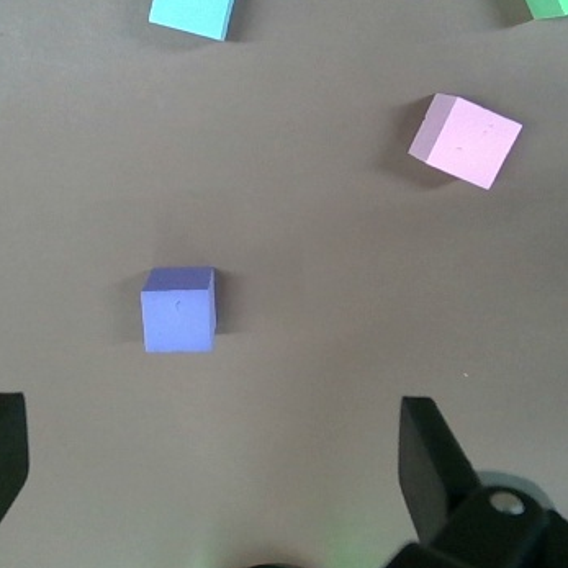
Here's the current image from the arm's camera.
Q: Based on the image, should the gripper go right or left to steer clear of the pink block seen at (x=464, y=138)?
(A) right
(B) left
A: B
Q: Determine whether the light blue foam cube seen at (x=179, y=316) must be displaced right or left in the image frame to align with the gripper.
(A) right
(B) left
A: A
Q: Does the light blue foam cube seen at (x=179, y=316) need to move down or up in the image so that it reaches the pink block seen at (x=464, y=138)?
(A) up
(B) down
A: A
